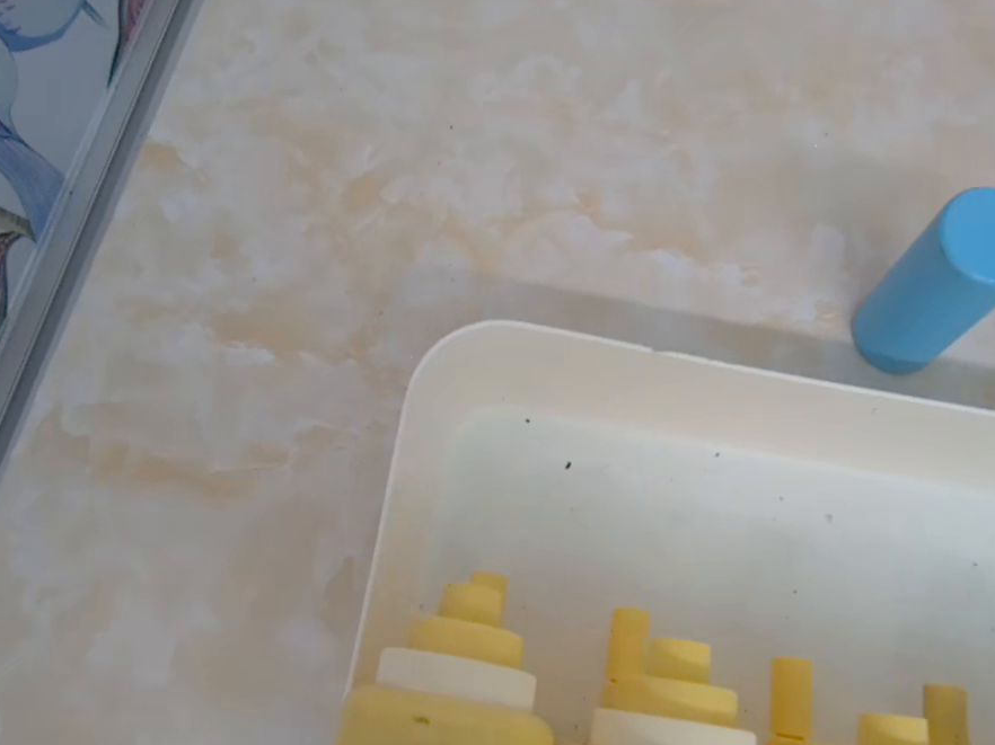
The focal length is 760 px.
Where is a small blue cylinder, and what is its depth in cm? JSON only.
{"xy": [975, 256], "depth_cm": 20.8}
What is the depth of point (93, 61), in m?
0.333
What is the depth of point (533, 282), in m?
0.266
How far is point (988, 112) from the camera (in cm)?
28.7
